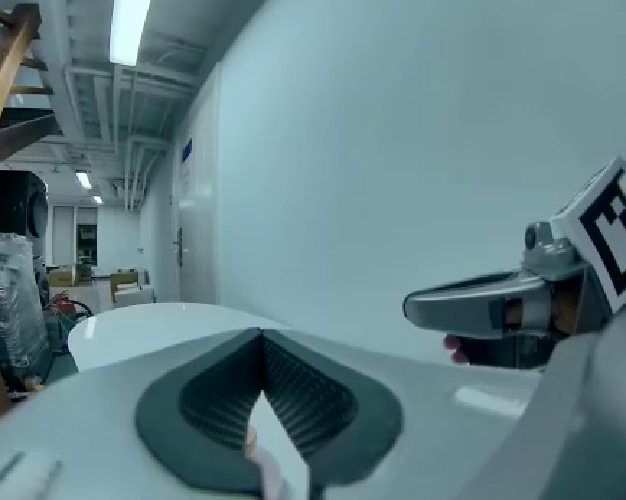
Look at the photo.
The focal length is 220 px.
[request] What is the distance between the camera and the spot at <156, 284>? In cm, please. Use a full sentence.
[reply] The camera is separated from the spot at <156, 284> by 274.5 centimetres.
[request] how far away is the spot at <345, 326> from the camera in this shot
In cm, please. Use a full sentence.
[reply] The estimated depth of the spot at <345, 326> from the camera is 53.5 centimetres.
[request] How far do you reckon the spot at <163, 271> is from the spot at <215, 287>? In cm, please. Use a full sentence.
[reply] distance from the spot at <163, 271> to the spot at <215, 287> is roughly 174.7 centimetres
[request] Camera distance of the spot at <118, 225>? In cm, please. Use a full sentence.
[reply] Along the camera's viewing axis, the spot at <118, 225> is 271.5 centimetres out.
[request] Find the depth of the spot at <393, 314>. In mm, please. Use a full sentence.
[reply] The camera sees the spot at <393, 314> at a depth of 454 millimetres.
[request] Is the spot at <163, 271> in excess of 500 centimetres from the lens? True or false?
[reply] False.
